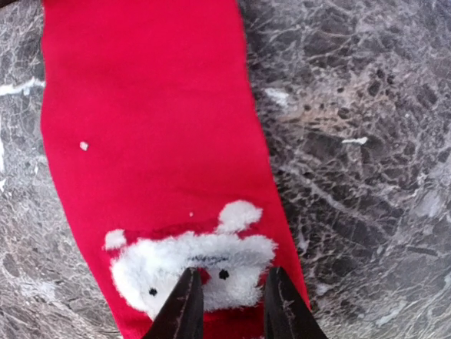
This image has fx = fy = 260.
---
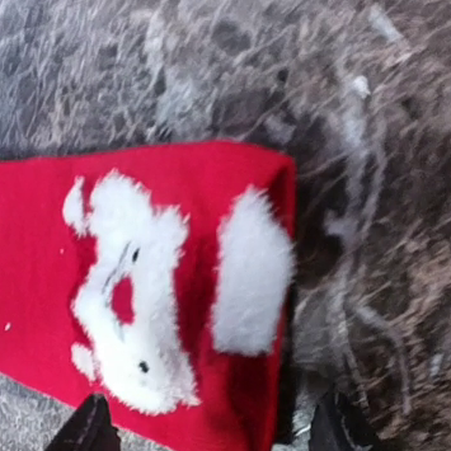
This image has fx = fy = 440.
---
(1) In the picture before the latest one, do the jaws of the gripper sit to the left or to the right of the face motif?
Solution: Right
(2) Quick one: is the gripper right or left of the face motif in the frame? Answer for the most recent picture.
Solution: Right
